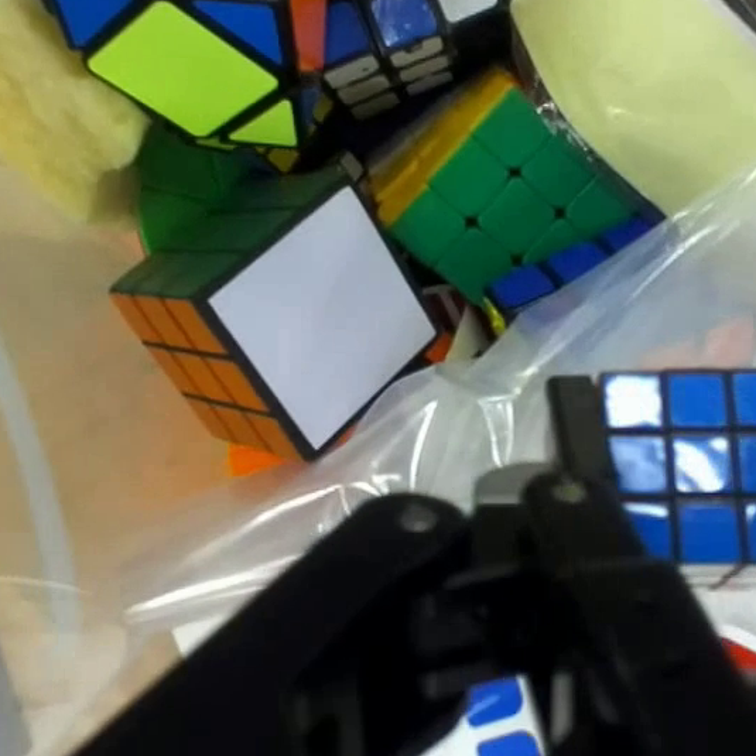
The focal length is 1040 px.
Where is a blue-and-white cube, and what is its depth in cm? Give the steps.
Pixel: (703, 433)
Opposite edges: (701, 370), (713, 586)
Size in pixels = sqrt((713 - 701)**2 + (586 - 370)**2) = 216 px
True size ~ 3.2 cm
Distance from the camera = focal length * true size / size in pixels = 1040 * 3.2 / 216 = 15.4 cm
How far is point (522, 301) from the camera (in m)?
0.293
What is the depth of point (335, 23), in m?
0.289
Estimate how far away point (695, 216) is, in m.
0.251
